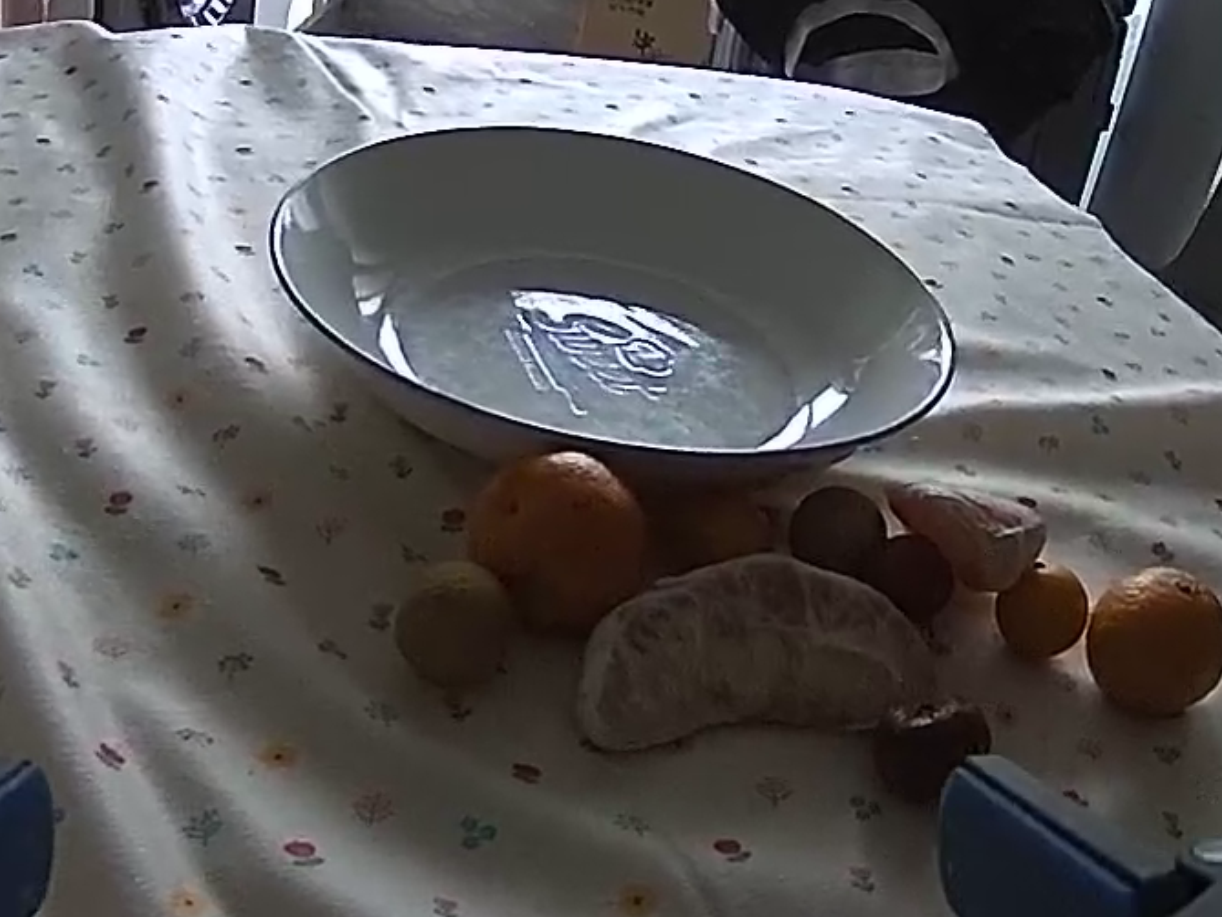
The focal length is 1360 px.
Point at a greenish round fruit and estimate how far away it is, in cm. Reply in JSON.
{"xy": [455, 620], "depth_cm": 28.8}
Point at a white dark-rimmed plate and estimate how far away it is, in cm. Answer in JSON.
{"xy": [337, 223], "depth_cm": 41.4}
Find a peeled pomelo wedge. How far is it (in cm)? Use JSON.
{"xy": [747, 653], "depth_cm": 29.8}
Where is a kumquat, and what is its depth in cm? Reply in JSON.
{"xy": [1043, 611], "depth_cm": 32.3}
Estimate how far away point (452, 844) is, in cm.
25.8
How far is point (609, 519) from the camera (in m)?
0.300
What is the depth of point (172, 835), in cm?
24.7
